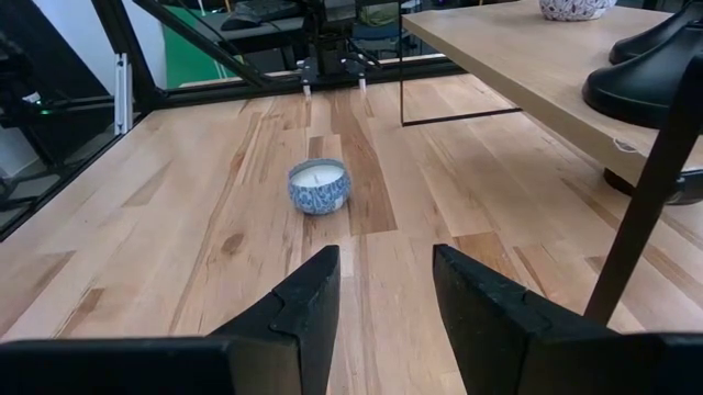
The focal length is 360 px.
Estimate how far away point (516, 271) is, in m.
0.28
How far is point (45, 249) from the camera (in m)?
0.35
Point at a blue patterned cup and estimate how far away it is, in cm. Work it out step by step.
Pixel: (319, 179)
Opposite edges: (288, 187), (349, 187)
Size in pixels = 349 - 288 = 61 px
Real size ≈ 6.0 cm
Depth = focal length * real size / size in pixels = 360 * 6.0 / 61 = 35.4 cm
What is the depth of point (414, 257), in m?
0.30
